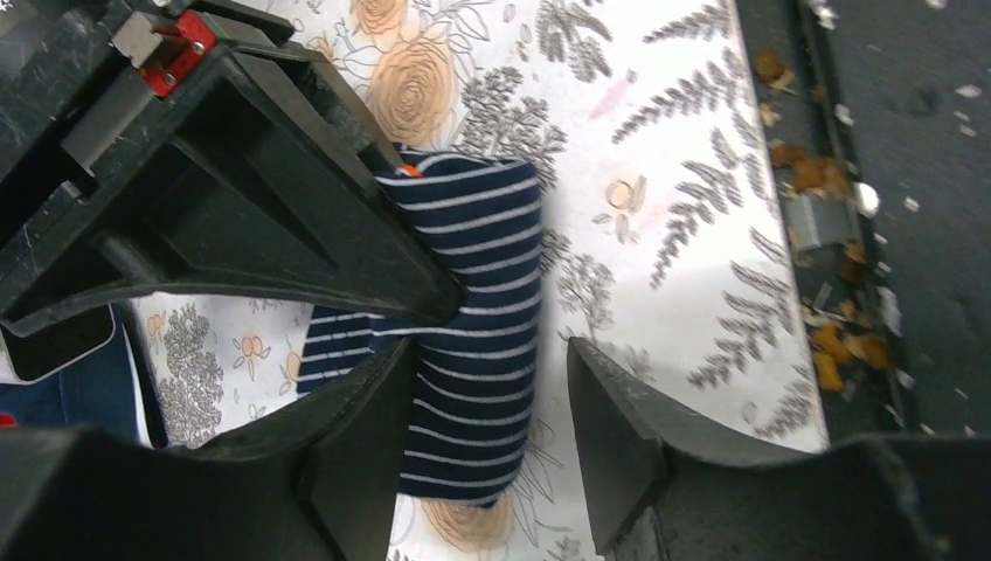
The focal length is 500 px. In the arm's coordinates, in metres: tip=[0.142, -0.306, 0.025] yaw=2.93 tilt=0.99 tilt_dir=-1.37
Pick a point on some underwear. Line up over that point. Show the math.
Underwear: at (478, 317)
Going straight down, the gripper lands at: (490, 348)
Offset right in the picture ≈ 0.002 m
Offset up in the picture ≈ 0.011 m
Picture right, in the arm's axes = (cos(yaw), sin(yaw)) = (cos(2.93), sin(2.93)) = (-0.978, 0.210)
Picture up, in the arm's axes = (-sin(yaw), cos(yaw)) = (-0.210, -0.978)
Move = offset right × picture right + offset up × picture up = 0.002 × (-0.978, 0.210) + 0.011 × (-0.210, -0.978) = (-0.004, -0.010) m
New position = tip + move = (0.142, -0.306) + (-0.004, -0.010) = (0.138, -0.316) m
Length of the move = √((-0.004)² + (-0.010)²) = 0.011 m
Lined up already (within 0.02 m)? 0.011 < 0.02, so yes
